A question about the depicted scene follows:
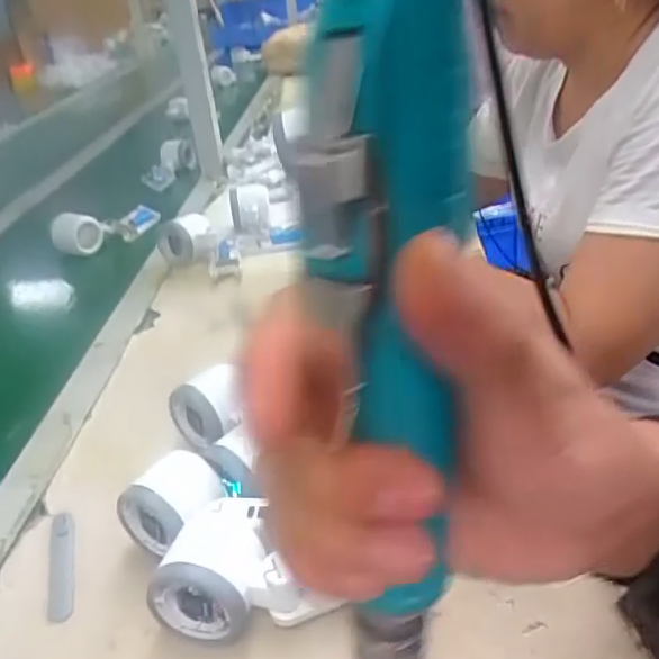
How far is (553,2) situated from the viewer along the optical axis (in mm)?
582

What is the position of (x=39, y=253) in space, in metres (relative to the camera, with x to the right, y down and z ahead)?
(-0.701, -0.184, 1.603)

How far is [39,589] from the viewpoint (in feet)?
1.404

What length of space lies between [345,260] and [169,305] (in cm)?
64.6

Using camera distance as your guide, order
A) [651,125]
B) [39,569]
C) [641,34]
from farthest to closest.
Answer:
1. [641,34]
2. [651,125]
3. [39,569]

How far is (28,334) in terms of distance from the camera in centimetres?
130.6

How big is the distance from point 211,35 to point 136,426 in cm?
238.6

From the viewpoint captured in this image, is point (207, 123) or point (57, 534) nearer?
point (57, 534)

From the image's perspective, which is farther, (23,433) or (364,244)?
(23,433)

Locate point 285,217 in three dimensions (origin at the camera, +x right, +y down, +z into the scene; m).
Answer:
(-0.069, -0.175, 1.034)

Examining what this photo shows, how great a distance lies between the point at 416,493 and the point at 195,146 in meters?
1.153

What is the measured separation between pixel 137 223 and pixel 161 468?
24.49 inches

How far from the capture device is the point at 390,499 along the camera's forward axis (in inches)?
6.14

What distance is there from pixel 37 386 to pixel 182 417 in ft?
3.192

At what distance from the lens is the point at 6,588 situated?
1.413ft

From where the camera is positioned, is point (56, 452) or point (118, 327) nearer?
point (56, 452)

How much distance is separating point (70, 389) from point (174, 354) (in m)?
0.105

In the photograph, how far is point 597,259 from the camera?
1.787ft

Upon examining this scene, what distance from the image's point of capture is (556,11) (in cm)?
59.2

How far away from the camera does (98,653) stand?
15.17 inches

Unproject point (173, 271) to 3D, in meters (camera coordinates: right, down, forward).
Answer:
(-0.195, -0.073, 0.829)

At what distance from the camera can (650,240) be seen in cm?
52.1

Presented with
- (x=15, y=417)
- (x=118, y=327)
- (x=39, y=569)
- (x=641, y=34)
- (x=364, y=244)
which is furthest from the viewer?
(x=15, y=417)
